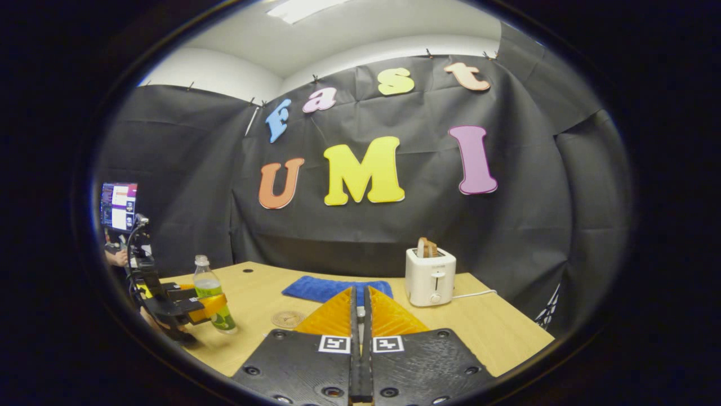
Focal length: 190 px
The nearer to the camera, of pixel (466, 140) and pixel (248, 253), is pixel (466, 140).
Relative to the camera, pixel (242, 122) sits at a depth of 101.8 centimetres.
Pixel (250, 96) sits 112.9 centimetres from the camera.
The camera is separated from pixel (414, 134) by 67.1 centimetres.
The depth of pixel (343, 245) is 72.8 centimetres.
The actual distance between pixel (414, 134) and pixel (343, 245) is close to 60.1 centimetres.
